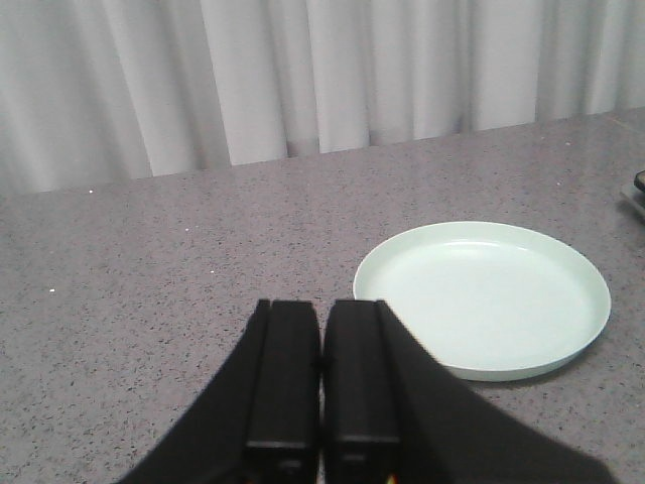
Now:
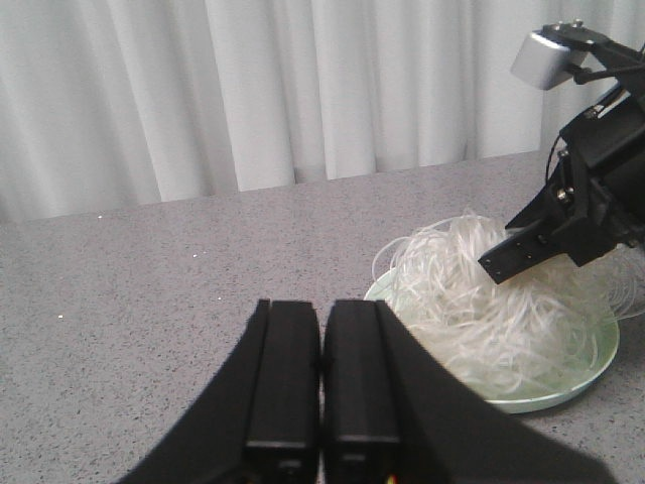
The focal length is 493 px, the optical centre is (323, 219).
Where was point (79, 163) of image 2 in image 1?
[68, 137]
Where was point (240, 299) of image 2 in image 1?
[233, 273]
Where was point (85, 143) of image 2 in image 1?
[73, 116]
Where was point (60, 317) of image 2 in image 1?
[52, 290]
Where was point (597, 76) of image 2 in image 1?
moved
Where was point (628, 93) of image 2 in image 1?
moved
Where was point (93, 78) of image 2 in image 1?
[80, 48]
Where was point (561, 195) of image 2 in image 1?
moved
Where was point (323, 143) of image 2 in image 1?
[316, 116]
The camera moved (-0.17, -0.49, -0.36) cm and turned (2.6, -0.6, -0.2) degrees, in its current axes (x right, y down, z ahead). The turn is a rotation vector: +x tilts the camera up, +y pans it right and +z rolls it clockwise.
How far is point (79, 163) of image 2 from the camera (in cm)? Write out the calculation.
Same point in image 1: (68, 137)
Lens distortion: small
With the camera's turn undone = (68, 137) rotated by (-2.6, 0.6, 0.2) degrees = (76, 159)
Disparity in y = 159 - 163 = -4 px, too small to triangulate
Depth by eye ≈ 72.3 cm
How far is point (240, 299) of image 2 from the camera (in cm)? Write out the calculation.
Same point in image 1: (233, 273)
Lens distortion: small
With the camera's turn undone = (233, 273) rotated by (-2.6, 0.6, 0.2) degrees = (238, 295)
Disparity in y = 295 - 299 = -4 px, too small to triangulate
Depth by eye ≈ 47.1 cm
